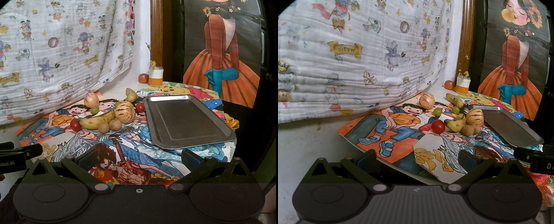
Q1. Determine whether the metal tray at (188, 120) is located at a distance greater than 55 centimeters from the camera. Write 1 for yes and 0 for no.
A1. 0

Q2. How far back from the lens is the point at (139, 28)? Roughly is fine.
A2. I'd say 65 centimeters.

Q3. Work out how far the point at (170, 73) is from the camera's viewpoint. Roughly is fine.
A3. The point at (170, 73) sits about 89 centimeters away.

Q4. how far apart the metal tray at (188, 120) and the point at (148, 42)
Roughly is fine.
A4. ~60 centimeters

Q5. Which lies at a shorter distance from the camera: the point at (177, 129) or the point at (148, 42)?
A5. I'd say the point at (177, 129).

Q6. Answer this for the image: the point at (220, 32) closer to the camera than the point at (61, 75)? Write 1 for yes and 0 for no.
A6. 0

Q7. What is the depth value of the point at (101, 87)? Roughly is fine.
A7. I'd estimate 54 centimeters.

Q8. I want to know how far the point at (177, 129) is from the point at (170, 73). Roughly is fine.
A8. Close to 70 centimeters.

